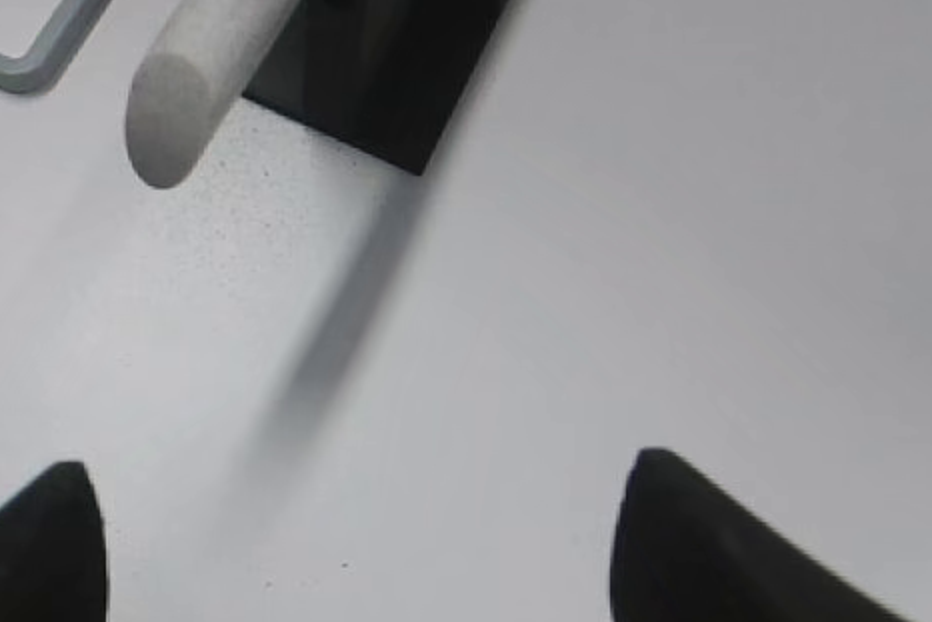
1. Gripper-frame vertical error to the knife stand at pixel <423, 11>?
3.1 cm up
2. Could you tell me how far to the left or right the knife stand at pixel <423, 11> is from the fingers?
2.6 cm right
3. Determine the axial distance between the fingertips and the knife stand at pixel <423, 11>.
27.8 cm
